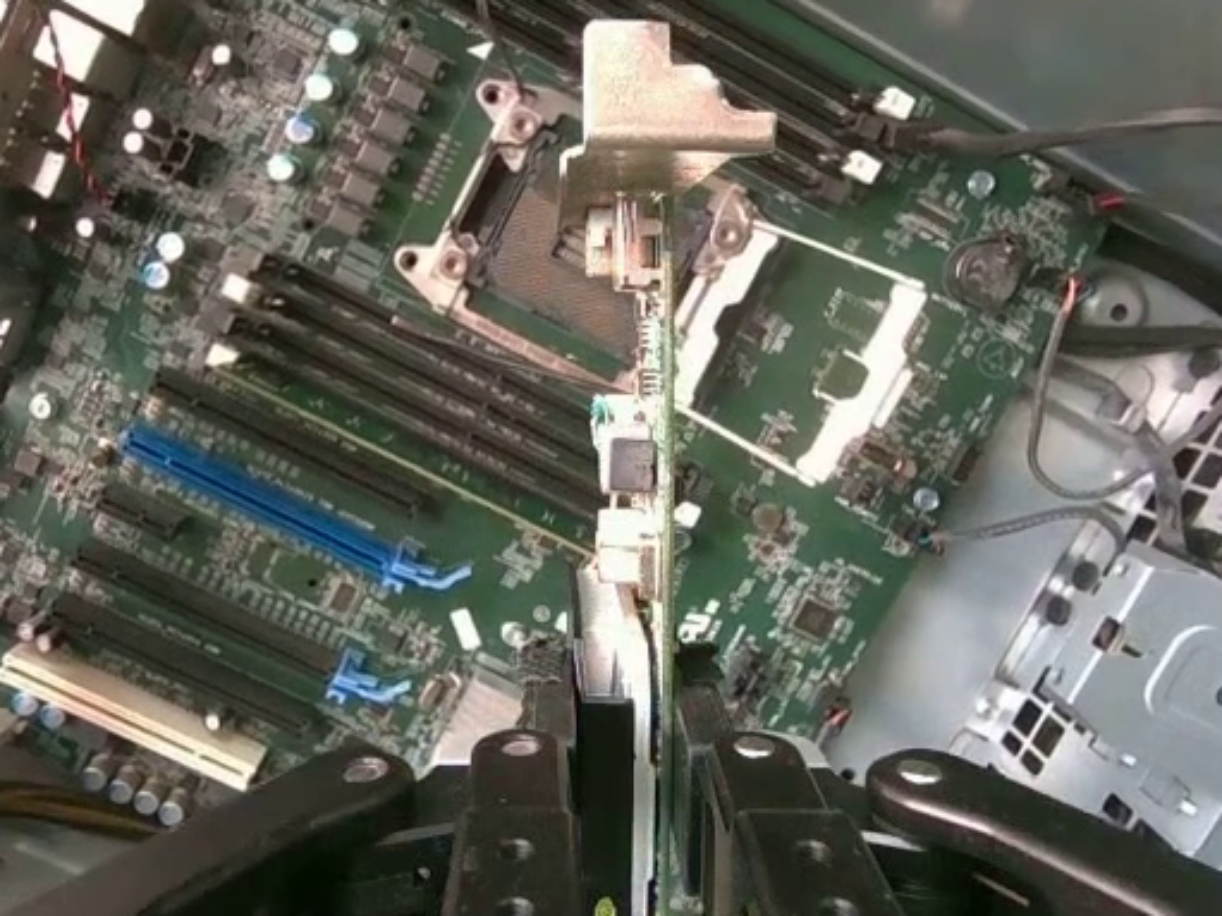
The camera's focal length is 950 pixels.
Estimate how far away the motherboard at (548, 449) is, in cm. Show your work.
Real size ≈ 28.5 cm
Edges: (80, 205), (879, 623)
Size in pixels = √((879 - 80)² + (623 - 205)²) = 902 px
Depth = focal length × real size / size in pixels = 950 × 28.5 / 902 = 30.0 cm
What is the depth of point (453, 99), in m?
0.283
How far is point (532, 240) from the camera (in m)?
0.288
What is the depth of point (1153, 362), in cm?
32.3
